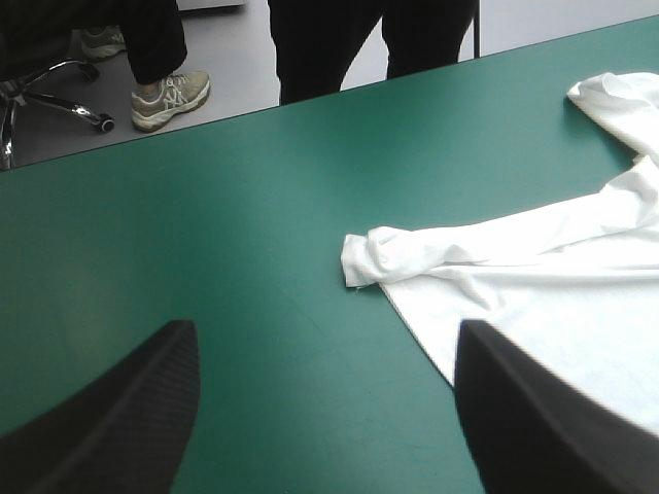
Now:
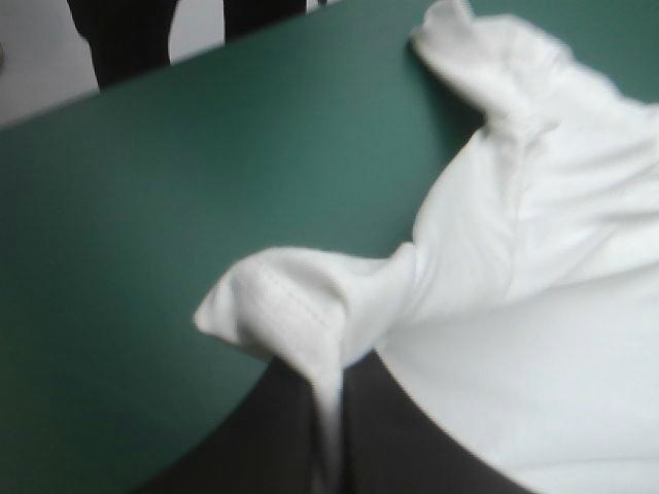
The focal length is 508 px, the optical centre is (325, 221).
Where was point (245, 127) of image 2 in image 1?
[390, 128]
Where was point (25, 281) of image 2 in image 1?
[227, 209]
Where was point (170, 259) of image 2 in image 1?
[321, 211]
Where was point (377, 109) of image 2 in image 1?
[498, 126]
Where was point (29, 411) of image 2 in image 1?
[217, 289]
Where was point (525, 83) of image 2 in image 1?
[635, 117]
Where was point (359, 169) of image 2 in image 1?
[475, 169]
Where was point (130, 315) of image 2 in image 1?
[289, 243]
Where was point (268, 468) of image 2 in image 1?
on the gripper
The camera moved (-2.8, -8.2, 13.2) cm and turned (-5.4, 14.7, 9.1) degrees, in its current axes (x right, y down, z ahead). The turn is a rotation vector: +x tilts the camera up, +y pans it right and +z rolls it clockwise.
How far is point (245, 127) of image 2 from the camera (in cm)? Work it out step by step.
Match in image 1: (390, 128)
Lens distortion: small
With the camera's turn undone = (390, 128) rotated by (5.4, -14.7, -9.1) degrees = (239, 78)
Shift in y = 78 − 127 = -49 px
Pixels from centre = 78 − 221 = -143 px
Depth = (focal length × move down − pixels from centre × move ahead) / shift = (508 × (-8.2) − (-143) × 13.2) / (-49) = (-4165.6 − (-1887.6)) / (-49) = -2278 / (-49) = 46.5 cm
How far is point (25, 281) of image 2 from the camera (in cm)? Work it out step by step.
Match in image 1: (227, 209)
Lens distortion: small
With the camera's turn undone = (227, 209) rotated by (5.4, -14.7, -9.1) degrees = (76, 186)
Shift in y = 186 − 281 = -95 px
Pixels from centre = 186 − 221 = -35 px
Depth = (focal length × move down − pixels from centre × move ahead) / shift = (508 × (-8.2) − (-35) × 13.2) / (-95) = (-4165.6 − (-462)) / (-95) = -3703.6 / (-95) = 39.0 cm
